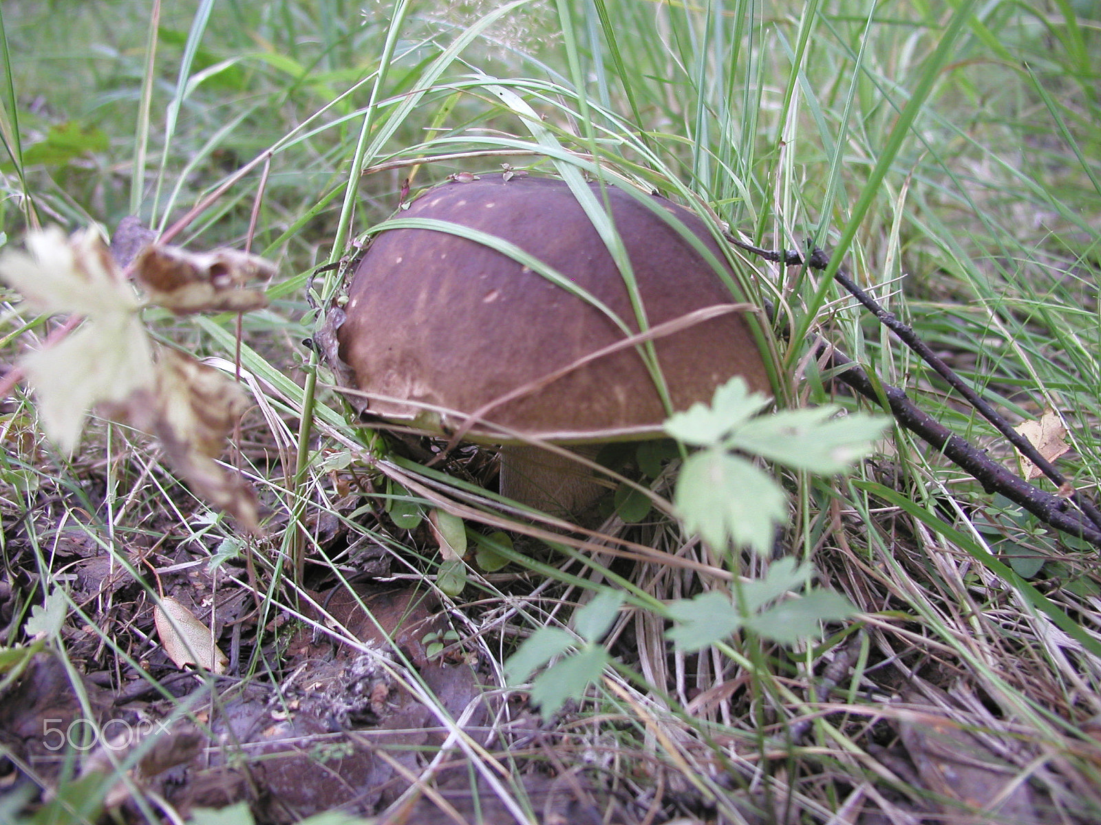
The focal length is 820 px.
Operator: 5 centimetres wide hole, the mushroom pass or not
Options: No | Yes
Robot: No
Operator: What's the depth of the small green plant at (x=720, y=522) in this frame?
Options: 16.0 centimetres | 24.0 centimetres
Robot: 16.0 centimetres
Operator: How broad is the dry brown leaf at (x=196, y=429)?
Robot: 2.2 centimetres
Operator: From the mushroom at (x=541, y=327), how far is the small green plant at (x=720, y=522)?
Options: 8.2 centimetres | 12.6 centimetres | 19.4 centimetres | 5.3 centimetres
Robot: 8.2 centimetres
